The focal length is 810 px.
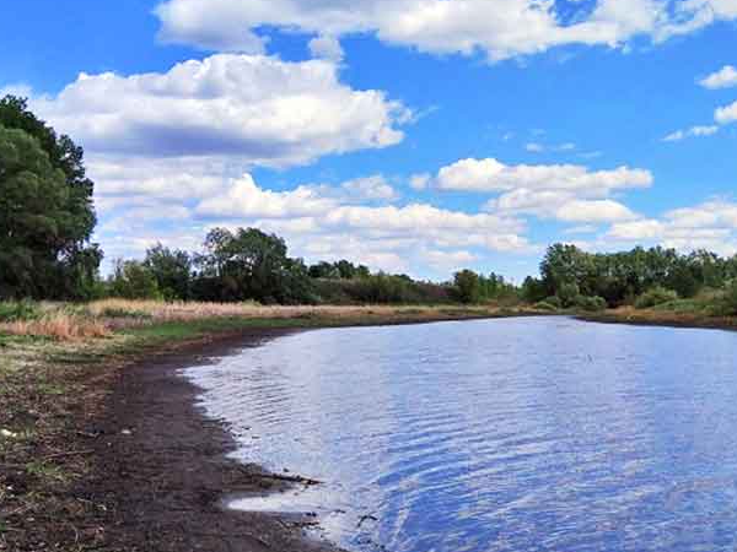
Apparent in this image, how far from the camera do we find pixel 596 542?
7919 mm

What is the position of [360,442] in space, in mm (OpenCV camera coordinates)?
(-131, 2716, 13166)

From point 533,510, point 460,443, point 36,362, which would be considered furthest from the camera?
point 36,362

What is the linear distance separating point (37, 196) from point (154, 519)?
142 feet

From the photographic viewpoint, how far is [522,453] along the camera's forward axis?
40.5 ft

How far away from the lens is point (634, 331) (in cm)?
5495

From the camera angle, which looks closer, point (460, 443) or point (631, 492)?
point (631, 492)

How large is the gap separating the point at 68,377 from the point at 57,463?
1079cm

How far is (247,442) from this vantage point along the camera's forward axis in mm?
13123

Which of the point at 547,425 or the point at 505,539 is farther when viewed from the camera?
the point at 547,425

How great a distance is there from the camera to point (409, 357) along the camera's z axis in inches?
1278

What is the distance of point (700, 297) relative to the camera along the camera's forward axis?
72548 mm

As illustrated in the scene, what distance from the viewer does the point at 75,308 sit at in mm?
41102

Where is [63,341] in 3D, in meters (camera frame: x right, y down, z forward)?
(-10.76, 2.32, 28.41)

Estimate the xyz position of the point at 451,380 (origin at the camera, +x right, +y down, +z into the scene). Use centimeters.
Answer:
(233, 296, 2276)

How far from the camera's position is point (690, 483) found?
34.1 ft

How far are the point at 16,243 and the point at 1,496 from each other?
1696 inches

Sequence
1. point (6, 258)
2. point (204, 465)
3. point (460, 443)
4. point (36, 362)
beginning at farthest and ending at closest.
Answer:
point (6, 258)
point (36, 362)
point (460, 443)
point (204, 465)

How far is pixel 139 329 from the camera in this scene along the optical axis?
138 ft

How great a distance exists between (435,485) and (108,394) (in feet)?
33.3

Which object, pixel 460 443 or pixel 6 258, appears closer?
pixel 460 443

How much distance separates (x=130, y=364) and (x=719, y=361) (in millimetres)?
20486

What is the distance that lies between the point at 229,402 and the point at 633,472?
9.72 m
